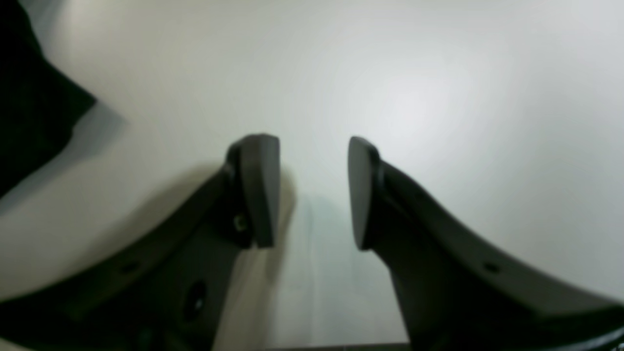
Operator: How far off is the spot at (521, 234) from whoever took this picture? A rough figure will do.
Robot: About 7 in.
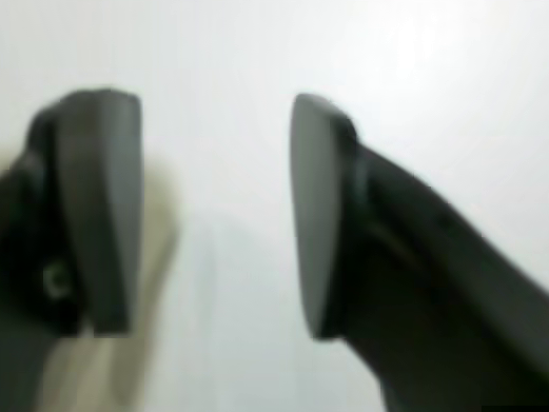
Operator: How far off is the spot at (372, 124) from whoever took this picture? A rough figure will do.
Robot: About 6 in.
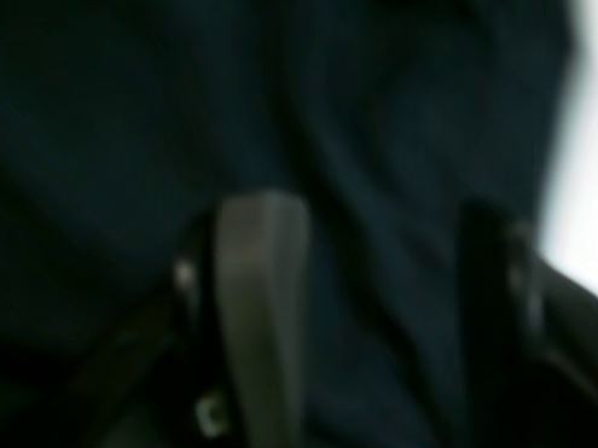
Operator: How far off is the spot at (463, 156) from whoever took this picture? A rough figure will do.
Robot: About 6 in.
